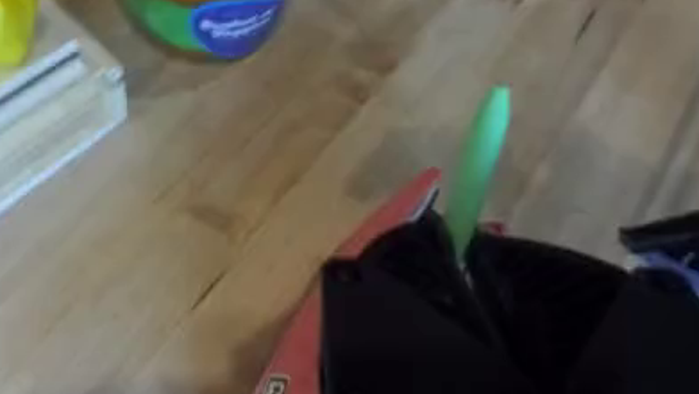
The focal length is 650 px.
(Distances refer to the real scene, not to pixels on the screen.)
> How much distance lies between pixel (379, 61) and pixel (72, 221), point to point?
roughly 24.6 cm
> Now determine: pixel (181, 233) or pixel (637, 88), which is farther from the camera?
pixel (637, 88)
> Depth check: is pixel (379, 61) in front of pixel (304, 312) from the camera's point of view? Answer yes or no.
no
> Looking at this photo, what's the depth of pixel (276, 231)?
roughly 42.7 cm
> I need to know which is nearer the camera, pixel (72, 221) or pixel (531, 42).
pixel (72, 221)
